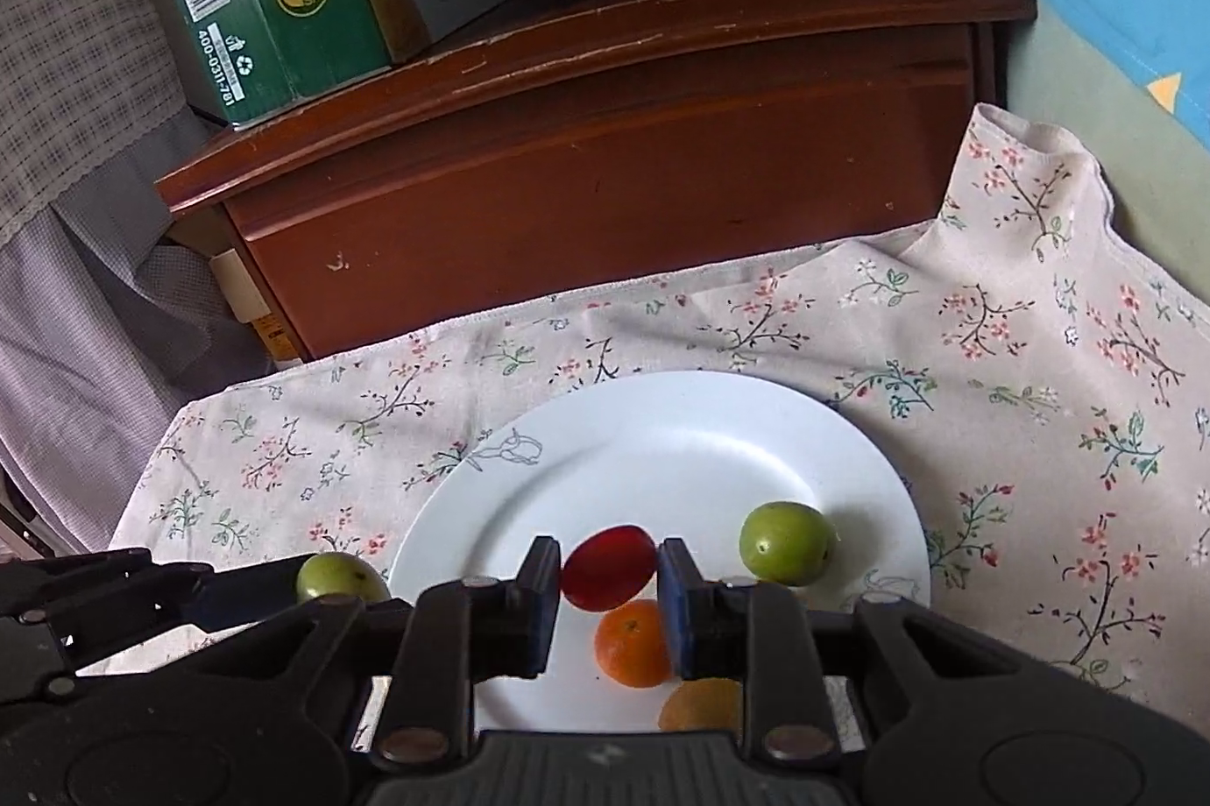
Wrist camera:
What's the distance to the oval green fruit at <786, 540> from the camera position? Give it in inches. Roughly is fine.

8 in

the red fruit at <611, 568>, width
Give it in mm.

22 mm

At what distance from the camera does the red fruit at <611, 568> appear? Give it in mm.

137 mm

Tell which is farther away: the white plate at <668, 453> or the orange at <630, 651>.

The white plate

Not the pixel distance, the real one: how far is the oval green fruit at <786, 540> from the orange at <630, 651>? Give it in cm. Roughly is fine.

6 cm

